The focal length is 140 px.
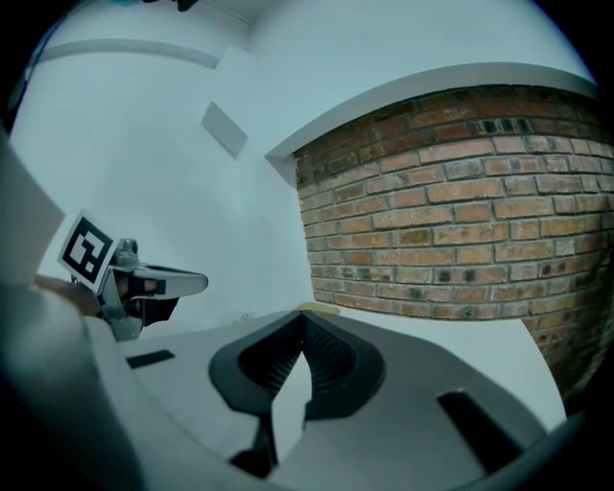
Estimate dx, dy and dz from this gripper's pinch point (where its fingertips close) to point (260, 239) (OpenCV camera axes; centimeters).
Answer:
(-15.5, -6.5, 40.4)

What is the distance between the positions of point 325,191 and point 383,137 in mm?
278

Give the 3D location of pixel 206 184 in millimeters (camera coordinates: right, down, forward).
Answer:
(-398, -235, 497)

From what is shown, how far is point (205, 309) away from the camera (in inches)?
18.35

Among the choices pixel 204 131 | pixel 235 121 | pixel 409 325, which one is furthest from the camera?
pixel 204 131

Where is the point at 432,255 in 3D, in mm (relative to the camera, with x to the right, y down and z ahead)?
(366, 37, 339)

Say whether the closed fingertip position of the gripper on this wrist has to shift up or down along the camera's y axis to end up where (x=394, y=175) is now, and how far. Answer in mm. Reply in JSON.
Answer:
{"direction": "up", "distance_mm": 259}

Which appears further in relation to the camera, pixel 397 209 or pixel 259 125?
pixel 259 125

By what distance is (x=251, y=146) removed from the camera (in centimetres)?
49.4

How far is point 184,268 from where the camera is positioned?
42.9 cm

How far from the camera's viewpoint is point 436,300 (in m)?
0.336

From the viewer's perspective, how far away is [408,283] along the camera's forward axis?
392 millimetres

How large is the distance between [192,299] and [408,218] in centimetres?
77.7

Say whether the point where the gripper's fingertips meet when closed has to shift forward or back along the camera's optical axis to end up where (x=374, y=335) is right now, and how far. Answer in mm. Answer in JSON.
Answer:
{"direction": "back", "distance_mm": 39}

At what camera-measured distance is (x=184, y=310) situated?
16.05 inches

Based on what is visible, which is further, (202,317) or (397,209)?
(202,317)

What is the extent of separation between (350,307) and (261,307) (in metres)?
0.348

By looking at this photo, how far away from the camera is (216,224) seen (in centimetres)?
52.6

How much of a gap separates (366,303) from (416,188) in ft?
1.385

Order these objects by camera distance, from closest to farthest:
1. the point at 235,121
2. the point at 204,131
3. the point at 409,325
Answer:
the point at 409,325 → the point at 235,121 → the point at 204,131

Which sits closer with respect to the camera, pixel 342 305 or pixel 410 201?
pixel 410 201

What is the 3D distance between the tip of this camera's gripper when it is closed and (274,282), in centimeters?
45.6

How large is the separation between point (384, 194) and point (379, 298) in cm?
35.4

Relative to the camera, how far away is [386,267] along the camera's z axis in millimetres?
436

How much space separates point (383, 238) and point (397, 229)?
0.053 meters

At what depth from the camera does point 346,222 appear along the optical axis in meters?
0.507

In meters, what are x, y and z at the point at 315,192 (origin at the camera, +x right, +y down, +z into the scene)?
(0.040, -0.208, 0.576)
